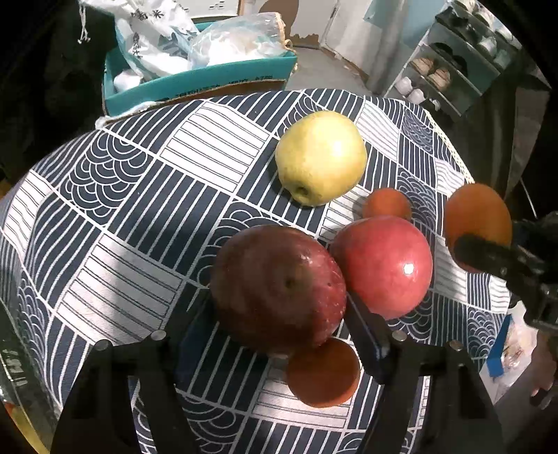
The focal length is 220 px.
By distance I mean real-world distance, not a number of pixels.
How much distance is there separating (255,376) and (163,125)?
0.209 m

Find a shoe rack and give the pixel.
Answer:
(450, 70)

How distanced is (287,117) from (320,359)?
0.206 meters

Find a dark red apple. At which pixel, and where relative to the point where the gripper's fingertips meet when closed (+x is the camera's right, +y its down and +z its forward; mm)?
(277,287), offset (0, -14, -47)

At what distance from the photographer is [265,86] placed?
1.108 ft

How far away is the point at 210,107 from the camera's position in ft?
0.537

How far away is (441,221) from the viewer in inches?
8.53

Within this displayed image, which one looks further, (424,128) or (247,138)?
(424,128)

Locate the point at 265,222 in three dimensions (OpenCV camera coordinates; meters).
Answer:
(-0.009, -0.010, 0.164)

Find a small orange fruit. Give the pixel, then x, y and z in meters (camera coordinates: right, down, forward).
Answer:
(387, 204), at (0.090, -0.025, 0.158)

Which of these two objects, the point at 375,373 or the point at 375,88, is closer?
the point at 375,373

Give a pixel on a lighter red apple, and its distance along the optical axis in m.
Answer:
(382, 265), 0.105 m

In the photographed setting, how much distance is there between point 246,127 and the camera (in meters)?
0.176

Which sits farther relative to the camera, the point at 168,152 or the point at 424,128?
the point at 424,128

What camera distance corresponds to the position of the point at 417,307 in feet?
0.553

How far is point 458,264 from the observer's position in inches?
3.82

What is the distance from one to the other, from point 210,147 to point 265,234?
0.366 feet

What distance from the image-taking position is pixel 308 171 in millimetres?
137

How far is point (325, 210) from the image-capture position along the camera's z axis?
18.4 centimetres

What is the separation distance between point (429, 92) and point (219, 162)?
1.101 meters

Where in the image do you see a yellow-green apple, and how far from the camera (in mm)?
[321,155], 134 mm

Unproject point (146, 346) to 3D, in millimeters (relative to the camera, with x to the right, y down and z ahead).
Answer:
(-49, 42, 61)
